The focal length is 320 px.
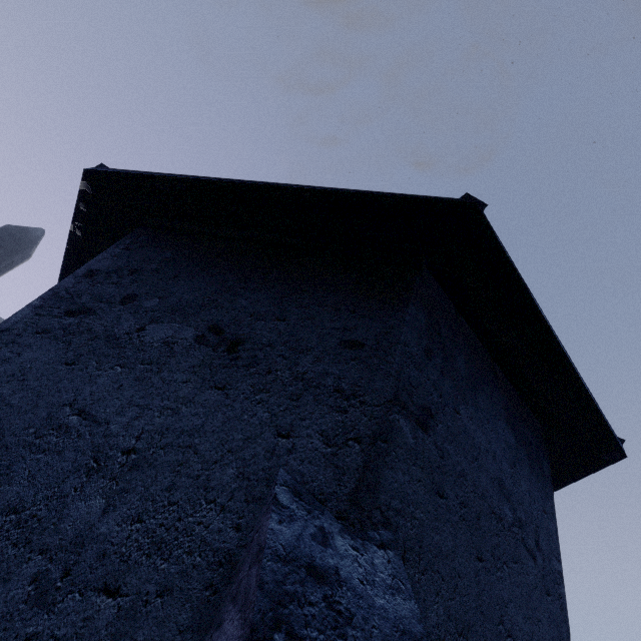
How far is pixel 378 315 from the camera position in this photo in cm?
254

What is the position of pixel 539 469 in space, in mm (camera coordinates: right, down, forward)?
(2402, 1632, 3518)

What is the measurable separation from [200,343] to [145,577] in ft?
4.67

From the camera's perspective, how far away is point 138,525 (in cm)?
161

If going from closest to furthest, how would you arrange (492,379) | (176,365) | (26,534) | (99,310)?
(26,534) < (176,365) < (99,310) < (492,379)

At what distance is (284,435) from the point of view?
6.21 feet

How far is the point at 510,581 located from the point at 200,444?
249 cm

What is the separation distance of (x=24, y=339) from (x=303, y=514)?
2730mm

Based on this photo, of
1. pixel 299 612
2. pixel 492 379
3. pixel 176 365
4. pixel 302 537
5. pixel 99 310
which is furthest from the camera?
pixel 492 379

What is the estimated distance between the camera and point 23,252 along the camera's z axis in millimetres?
14688

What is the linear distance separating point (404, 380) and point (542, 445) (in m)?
2.84

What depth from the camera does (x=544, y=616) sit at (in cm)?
259

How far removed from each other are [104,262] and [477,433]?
4.00m

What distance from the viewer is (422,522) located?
190cm

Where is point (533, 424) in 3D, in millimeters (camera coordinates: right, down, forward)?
(2547, 1241, 3836)

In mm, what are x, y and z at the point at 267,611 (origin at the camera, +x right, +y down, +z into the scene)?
(-163, 902, 994)

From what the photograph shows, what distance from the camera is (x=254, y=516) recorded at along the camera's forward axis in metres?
1.60

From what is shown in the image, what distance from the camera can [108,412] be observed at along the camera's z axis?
209 centimetres

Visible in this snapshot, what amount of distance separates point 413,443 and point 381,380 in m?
0.45

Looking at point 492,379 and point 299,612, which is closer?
point 299,612

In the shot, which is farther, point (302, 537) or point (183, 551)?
point (183, 551)

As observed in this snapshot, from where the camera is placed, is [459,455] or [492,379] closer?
[459,455]

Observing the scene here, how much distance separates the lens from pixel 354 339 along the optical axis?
7.82ft
